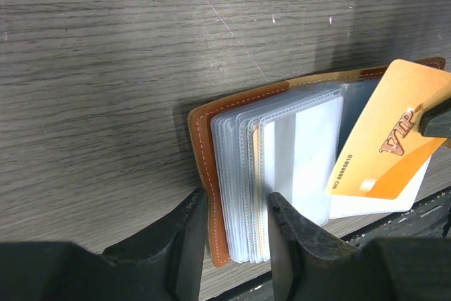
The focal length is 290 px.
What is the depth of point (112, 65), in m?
0.109
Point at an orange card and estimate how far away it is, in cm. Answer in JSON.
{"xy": [387, 150], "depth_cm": 15.9}
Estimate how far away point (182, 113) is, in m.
0.131
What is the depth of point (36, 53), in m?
0.097
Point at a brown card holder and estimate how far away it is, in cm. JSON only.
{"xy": [202, 114], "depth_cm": 12.9}
